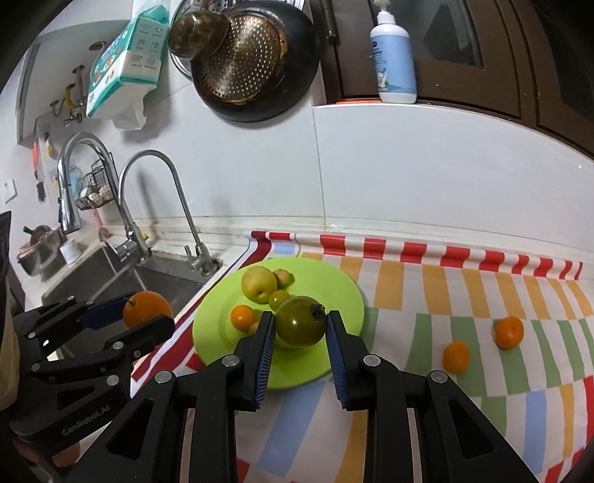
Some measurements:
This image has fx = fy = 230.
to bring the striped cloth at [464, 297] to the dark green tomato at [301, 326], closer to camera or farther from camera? closer
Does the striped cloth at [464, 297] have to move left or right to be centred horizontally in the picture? left
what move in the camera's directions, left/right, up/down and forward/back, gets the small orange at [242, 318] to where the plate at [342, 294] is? right 0.123 metres, up 0.024 metres, forward 0.035 metres
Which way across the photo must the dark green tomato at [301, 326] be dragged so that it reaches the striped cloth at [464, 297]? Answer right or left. right
